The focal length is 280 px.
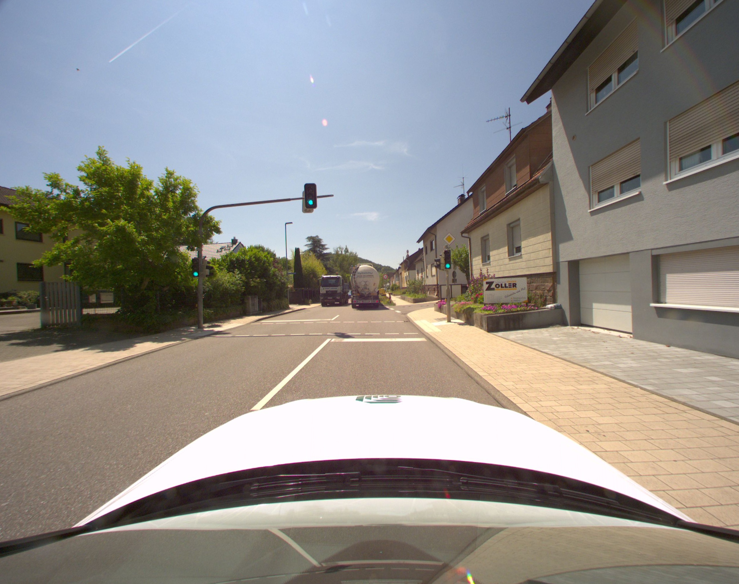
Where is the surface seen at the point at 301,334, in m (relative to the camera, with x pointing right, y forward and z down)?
(-2.71, 10.25, 1.60)

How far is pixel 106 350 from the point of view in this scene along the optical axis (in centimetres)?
767

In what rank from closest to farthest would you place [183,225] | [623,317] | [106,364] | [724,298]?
[724,298] < [106,364] < [623,317] < [183,225]

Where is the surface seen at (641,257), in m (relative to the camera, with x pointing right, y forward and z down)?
(6.26, 6.47, -0.77)

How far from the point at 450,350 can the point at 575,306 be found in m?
5.31

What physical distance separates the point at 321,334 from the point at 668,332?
9.26 metres

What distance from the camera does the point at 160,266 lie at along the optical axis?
1180 centimetres

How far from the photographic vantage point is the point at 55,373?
5.45 metres

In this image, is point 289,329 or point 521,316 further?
point 289,329

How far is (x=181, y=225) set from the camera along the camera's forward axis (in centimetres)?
1306

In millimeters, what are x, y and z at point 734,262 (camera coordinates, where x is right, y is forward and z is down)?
(6384, 4914, -487)

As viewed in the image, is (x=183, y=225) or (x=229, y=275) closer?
(x=183, y=225)

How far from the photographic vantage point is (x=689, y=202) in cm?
543

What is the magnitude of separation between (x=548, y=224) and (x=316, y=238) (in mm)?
68939

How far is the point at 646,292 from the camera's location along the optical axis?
21.0 ft

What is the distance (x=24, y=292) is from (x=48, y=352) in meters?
19.4

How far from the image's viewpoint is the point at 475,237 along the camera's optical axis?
55.6 feet

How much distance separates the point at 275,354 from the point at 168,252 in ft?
24.7

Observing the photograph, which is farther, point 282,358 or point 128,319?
point 128,319

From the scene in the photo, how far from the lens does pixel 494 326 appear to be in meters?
8.90

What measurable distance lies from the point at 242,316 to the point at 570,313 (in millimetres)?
17193

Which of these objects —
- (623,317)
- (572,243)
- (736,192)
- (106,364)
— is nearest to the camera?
(736,192)

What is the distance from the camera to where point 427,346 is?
755 cm
